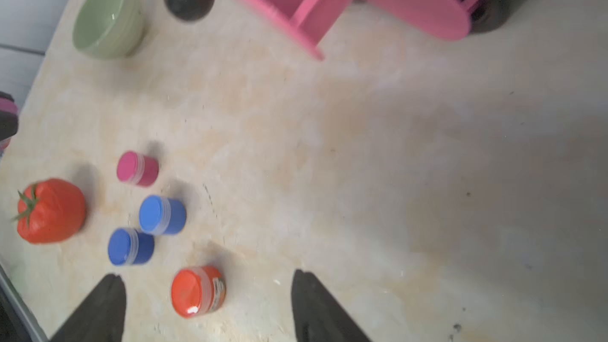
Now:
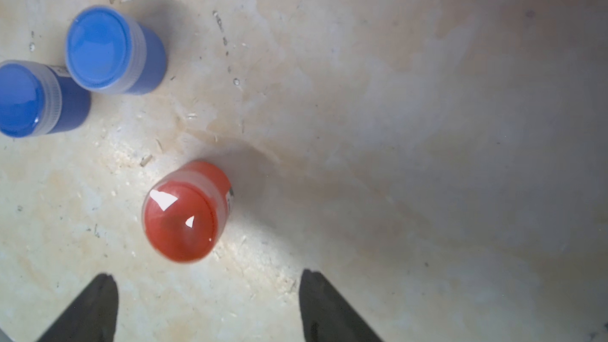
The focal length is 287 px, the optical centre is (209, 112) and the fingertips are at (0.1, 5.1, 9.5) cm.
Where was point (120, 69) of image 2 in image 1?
[159, 220]
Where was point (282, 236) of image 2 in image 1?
[255, 306]
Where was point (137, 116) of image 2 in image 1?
[175, 247]
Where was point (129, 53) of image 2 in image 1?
[162, 211]
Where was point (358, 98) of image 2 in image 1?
[272, 210]
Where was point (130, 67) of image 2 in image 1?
[163, 218]
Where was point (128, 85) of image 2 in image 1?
[164, 227]
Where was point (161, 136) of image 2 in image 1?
[187, 256]
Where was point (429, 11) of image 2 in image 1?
[291, 160]
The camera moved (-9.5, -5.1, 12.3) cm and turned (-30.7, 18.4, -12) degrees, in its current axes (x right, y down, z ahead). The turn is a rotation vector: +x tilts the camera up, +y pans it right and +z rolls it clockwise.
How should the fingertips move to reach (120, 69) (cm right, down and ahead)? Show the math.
In image 1: (159, 220)
Lens distortion: small
Corrected for the turn = (159, 220) rotated by (30.7, -18.4, 12) degrees = (51, 40)
Parallax in x = 51 - 120 = -69 px
Pixels from centre = 51 - 209 = -158 px
Depth = (focal length × move right - pixels from centre × move ahead) / parallax = (287 × (-9.5) - (-158) × 12.3) / (-69) = (-2726.5 - (-1943.4)) / (-69) = -783.1 / (-69) = 11.3 cm
Right of the camera = (x - centre x) × depth / focal length = (120 - 209) × 11.3 / 287 = -3.5 cm
Down from the camera = (y - centre y) × depth / focal length = (69 - 112) × 11.3 / 287 = -1.7 cm
Offset = (right, down, depth) - fingertips = (-3.5, -1.7, 11.3) - (0.1, 5.1, 9.5) = (-3.6, -6.8, 1.8) cm
Would closing now pinch that exact spot? no
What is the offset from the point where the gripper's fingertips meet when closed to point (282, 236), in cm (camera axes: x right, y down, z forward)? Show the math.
In image 1: (255, 306)
Lens distortion: small
Corrected for the turn = (255, 306) rotated by (30.7, -18.4, 12) degrees = (140, 126)
Parallax in x = 140 - 282 = -142 px
Pixels from centre = 140 - 209 = -69 px
Depth = (focal length × move right - pixels from centre × move ahead) / parallax = (287 × (-9.5) - (-69) × 12.3) / (-142) = (-2726.5 - (-848.7)) / (-142) = -1877.8 / (-142) = 13.2 cm
Right of the camera ≈ 3.4 cm
Down from the camera ≈ 5.3 cm
Offset = (right, down, depth) - fingertips = (3.4, 5.3, 13.2) - (0.1, 5.1, 9.5) = (3.3, 0.2, 3.7) cm
Would closing now pinch that exact spot? no
